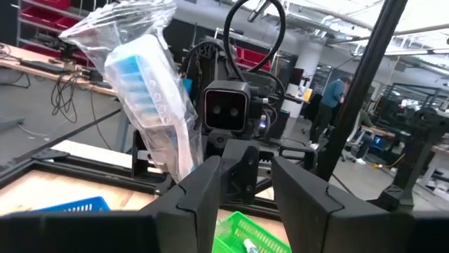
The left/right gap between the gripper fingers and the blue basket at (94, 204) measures 27 centimetres to the left.
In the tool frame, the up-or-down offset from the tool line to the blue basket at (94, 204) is 24 centimetres down.
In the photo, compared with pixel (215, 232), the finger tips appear higher.
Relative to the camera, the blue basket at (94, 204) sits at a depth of 44 centimetres.
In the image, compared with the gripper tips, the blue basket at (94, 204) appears lower.
